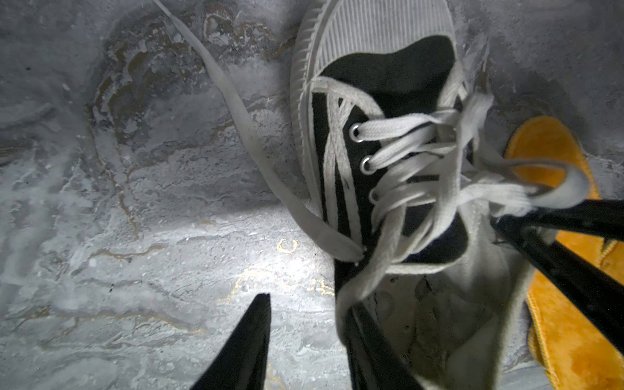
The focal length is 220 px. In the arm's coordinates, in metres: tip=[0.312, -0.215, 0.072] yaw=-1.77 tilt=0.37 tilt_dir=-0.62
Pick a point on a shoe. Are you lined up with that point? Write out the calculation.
Shoe: pixel (358, 123)
Where the gripper would land: (293, 248)
Offset right in the picture ≈ 0.038 m
Offset up in the picture ≈ 0.079 m
Picture right, in the arm's axes = (cos(yaw), sin(yaw)) = (cos(-1.77), sin(-1.77)) = (-0.198, -0.980)
Picture up, in the arm's axes = (-sin(yaw), cos(yaw)) = (0.980, -0.198)
Move = offset right · picture right + offset up · picture up = 0.038 · (-0.198, -0.980) + 0.079 · (0.980, -0.198) = (0.070, -0.053) m
New position = tip + move = (0.312, -0.215) + (0.070, -0.053) = (0.382, -0.268) m
Length of the move = √(0.070² + (-0.053)²) = 0.088 m
Lined up (within 0.02 m)? 0.088 ≥ 0.02, so no
